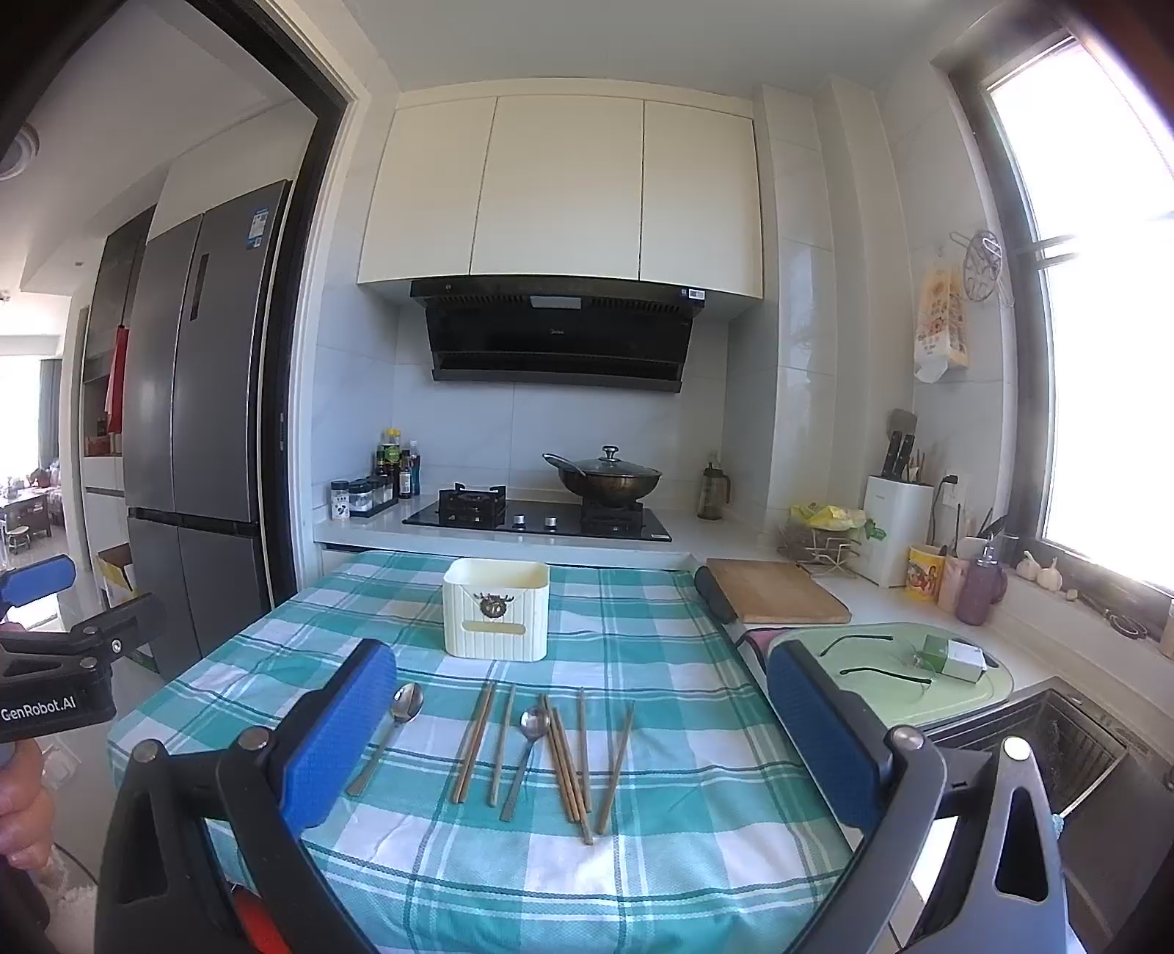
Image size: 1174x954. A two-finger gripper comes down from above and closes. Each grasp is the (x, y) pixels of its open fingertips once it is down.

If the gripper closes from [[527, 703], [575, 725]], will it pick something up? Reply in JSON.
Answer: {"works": false, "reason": "misses"}

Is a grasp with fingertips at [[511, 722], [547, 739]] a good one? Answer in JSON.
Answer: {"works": false, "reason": "slips"}

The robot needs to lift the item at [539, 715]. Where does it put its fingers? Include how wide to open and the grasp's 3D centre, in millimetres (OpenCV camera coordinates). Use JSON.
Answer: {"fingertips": [[512, 724], [558, 726]], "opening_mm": 56, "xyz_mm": [-54, 269, 508]}

